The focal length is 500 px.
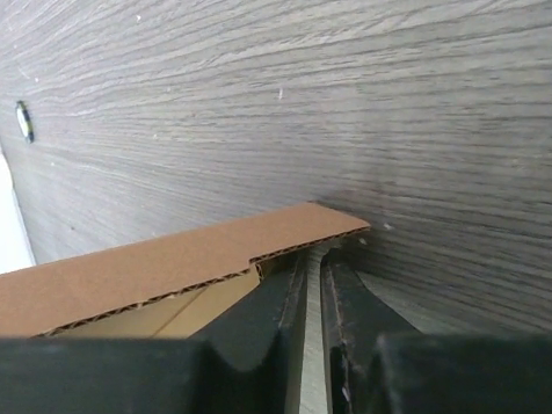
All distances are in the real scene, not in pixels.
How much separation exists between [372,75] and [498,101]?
0.034 metres

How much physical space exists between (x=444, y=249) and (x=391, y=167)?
0.024 metres

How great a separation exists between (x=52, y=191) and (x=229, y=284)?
0.407 m

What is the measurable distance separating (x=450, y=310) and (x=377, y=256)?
0.082 ft

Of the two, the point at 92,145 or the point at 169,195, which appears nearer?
the point at 169,195

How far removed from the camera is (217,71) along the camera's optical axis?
179mm

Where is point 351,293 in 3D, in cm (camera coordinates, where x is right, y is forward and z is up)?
(1.6, 10.2, -1.8)

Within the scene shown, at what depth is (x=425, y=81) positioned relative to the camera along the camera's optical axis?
0.108 m

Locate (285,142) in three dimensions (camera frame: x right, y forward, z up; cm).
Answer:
(0.3, 15.7, 2.0)

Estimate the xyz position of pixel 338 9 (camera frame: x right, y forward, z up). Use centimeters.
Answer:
(1.6, 12.3, 4.9)

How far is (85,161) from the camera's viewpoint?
1.177 feet

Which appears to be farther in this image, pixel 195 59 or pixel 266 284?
pixel 195 59

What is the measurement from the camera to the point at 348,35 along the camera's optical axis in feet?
0.403

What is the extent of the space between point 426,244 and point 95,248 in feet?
1.100

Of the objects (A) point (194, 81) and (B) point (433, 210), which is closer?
(B) point (433, 210)

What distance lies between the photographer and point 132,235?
0.317 m

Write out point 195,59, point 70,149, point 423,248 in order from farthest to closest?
point 70,149 → point 195,59 → point 423,248

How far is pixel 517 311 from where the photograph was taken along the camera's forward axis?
0.343 ft

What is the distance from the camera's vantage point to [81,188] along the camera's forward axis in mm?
388

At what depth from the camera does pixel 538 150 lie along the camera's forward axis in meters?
0.091

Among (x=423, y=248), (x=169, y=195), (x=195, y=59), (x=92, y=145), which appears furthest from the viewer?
(x=92, y=145)

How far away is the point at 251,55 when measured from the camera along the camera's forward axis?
0.525 ft

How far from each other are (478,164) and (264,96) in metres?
0.078
